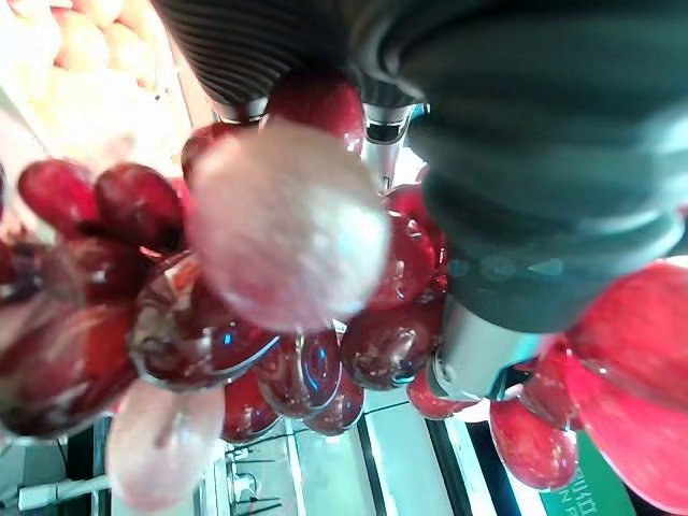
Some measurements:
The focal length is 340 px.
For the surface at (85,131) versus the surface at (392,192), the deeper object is the surface at (85,131).
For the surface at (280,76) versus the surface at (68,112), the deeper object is the surface at (68,112).
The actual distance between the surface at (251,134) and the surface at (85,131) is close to 0.359m.
